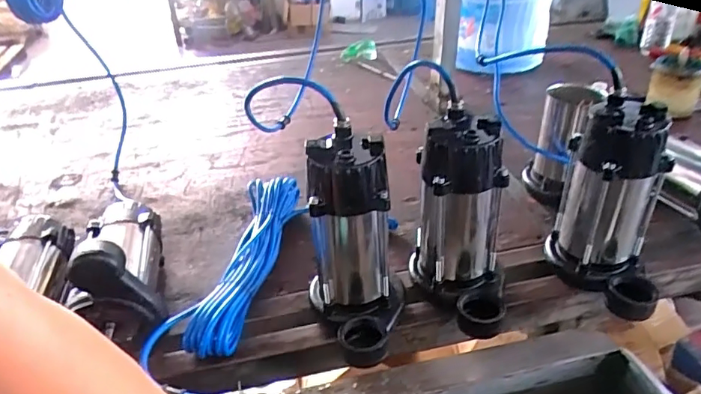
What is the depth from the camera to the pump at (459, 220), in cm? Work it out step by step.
Edge pixels: (465, 108), (459, 328)
Actual span across the line of sight ≈ 26.1 cm
Apparent span = √((465 - 459)² + (328 - 108)²) = 220 px
Focal length ≈ 530 px
Distance = focal length × actual span / apparent span = 530 × 26.1 / 220 = 62.9 cm
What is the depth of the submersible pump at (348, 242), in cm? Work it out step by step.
Edge pixels: (347, 119), (351, 366)
Actual span across the line of sight ≈ 28.3 cm
Apparent span = √((351 - 347)² + (366 - 119)²) = 247 px
Distance = focal length × actual span / apparent span = 530 × 28.3 / 247 = 60.7 cm
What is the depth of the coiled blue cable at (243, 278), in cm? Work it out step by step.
Edge pixels: (286, 176), (207, 358)
Actual span across the line of sight ≈ 28.4 cm
Apparent span = √((286 - 207)² + (358 - 176)²) = 198 px
Distance = focal length × actual span / apparent span = 530 × 28.4 / 198 = 76.0 cm
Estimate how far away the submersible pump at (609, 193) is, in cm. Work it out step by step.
Edge pixels: (641, 97), (614, 315)
Actual span across the line of sight ≈ 26.5 cm
Apparent span = √((641 - 614)² + (315 - 97)²) = 220 px
Distance = focal length × actual span / apparent span = 530 × 26.5 / 220 = 63.8 cm
